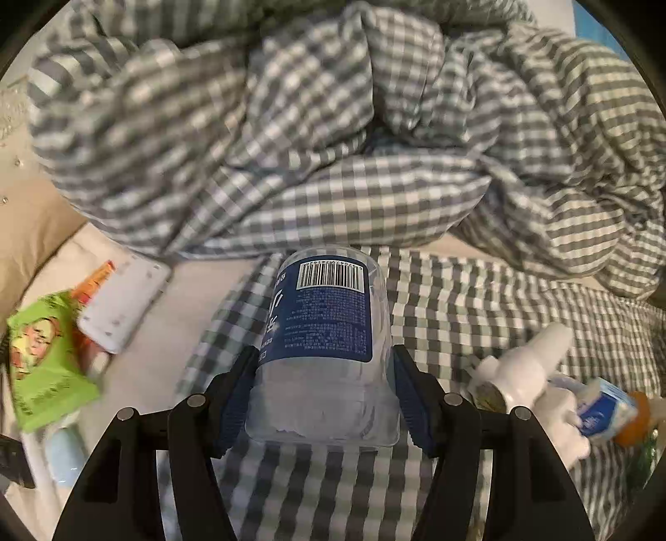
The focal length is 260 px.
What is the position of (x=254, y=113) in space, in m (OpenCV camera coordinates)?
(-0.054, -0.134, 0.163)

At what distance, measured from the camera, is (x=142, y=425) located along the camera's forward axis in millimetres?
61

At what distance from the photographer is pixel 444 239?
258mm

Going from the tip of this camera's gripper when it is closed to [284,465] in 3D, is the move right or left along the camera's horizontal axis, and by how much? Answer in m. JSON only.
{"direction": "left", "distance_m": 0.022}

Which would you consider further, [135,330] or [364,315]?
[135,330]

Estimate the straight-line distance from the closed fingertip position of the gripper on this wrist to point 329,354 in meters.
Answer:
0.044

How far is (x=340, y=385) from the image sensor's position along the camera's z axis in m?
0.083

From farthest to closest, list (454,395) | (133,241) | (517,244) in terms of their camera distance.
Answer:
1. (517,244)
2. (133,241)
3. (454,395)

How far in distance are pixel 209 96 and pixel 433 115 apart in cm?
19.2

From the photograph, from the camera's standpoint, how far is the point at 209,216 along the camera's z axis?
0.191 m

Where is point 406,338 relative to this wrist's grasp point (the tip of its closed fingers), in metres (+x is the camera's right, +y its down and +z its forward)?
(0.062, 0.005, 0.053)

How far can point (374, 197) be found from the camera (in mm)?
195

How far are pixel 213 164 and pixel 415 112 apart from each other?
186mm

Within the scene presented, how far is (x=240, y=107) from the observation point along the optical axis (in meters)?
0.160

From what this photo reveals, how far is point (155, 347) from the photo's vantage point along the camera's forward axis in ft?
0.586

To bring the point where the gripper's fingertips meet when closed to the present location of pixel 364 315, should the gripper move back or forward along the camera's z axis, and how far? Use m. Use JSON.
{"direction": "back", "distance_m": 0.029}

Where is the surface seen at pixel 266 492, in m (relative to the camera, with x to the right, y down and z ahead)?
(-0.032, 0.117, 0.107)

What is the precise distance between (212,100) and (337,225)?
14.1 centimetres

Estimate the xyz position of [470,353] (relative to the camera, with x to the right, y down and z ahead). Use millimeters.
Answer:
(112, 52, 168)

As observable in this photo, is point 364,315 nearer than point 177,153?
Yes

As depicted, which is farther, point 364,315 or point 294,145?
point 294,145

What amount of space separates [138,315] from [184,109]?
17.6 cm

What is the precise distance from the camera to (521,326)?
17.4cm

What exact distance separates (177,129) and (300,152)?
10.0cm

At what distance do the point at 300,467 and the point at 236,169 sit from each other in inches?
8.44

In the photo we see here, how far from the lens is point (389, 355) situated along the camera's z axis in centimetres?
10.1

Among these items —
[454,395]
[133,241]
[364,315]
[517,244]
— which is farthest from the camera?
[517,244]
